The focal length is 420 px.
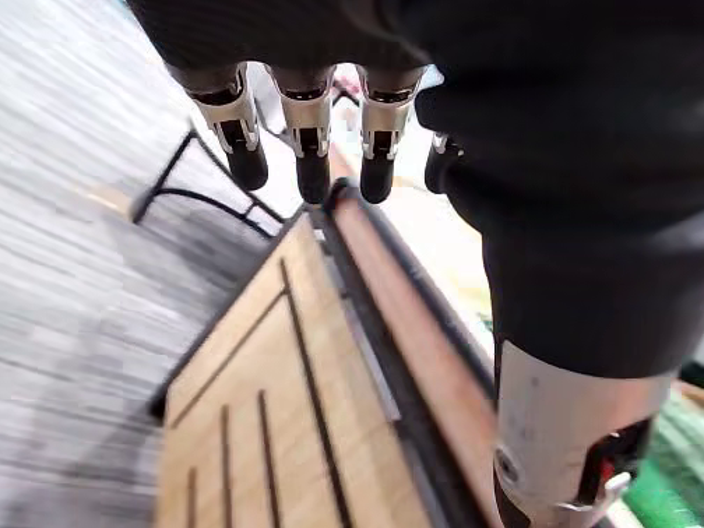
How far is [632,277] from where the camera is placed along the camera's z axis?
0.199 feet

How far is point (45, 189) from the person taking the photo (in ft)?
3.79

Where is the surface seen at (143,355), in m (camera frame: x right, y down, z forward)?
(-0.473, 0.209, 0.952)

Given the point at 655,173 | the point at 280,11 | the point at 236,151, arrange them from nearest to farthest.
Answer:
the point at 655,173 → the point at 280,11 → the point at 236,151

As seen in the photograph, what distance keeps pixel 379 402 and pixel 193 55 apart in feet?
1.27

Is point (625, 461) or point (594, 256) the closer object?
point (594, 256)

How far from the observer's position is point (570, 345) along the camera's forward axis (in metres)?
0.07

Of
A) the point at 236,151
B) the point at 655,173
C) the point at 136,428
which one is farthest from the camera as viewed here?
the point at 136,428

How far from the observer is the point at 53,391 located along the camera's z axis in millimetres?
791

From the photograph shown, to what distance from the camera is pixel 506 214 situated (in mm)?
68

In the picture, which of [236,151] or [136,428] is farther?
[136,428]

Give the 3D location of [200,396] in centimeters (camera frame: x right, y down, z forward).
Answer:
(-27.5, 24.0, 75.3)

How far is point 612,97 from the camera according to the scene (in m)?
0.05

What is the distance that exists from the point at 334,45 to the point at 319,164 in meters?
0.09

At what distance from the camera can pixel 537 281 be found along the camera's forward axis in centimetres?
7.0

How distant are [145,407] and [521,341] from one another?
3.137 ft

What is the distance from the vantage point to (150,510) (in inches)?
29.10

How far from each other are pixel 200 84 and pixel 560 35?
3.65 inches

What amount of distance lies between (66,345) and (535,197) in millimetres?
1027

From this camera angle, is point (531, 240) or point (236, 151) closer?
point (531, 240)

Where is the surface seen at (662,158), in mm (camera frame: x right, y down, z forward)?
(37, -12, 51)

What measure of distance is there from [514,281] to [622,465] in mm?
50

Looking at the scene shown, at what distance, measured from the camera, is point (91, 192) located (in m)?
1.25
